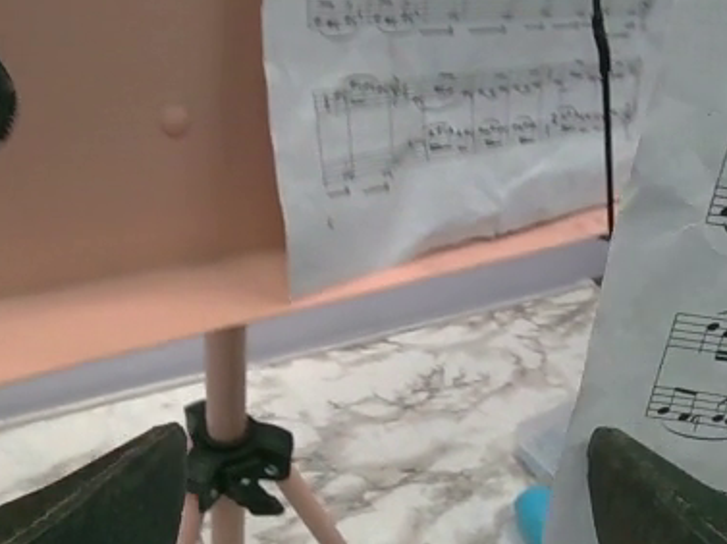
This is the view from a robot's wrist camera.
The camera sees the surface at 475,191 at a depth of 0.286 meters.
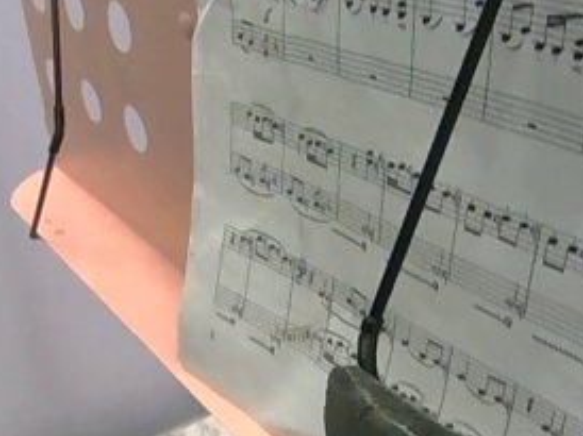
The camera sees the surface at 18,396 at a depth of 0.817 meters.
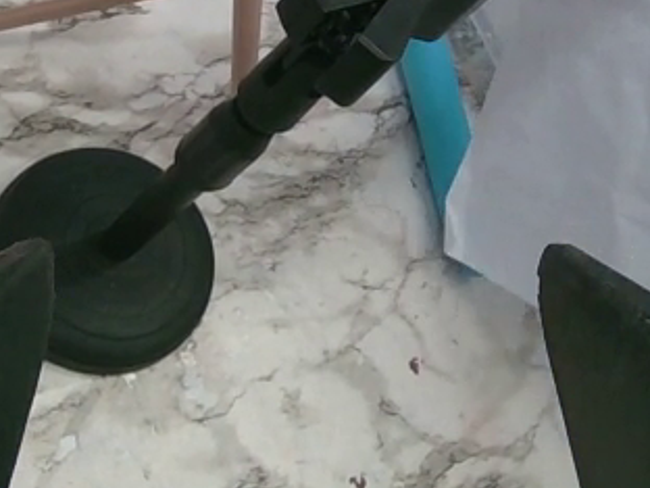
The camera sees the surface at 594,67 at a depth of 0.407 meters.
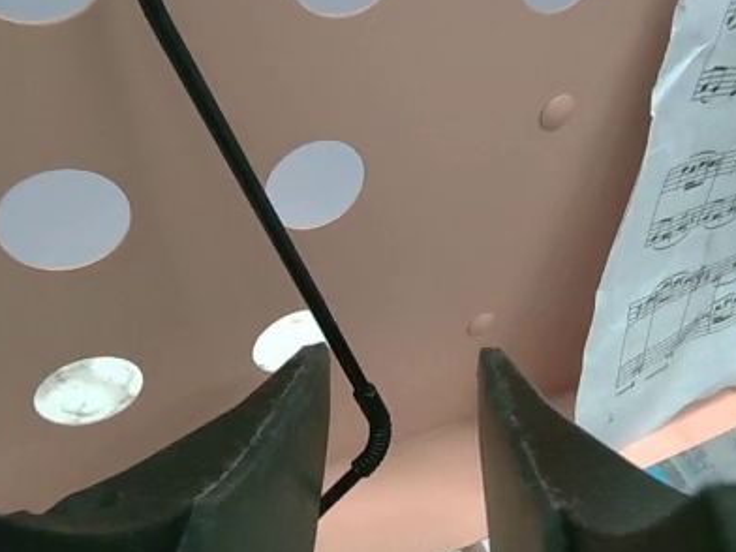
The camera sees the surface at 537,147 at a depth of 0.160 meters.
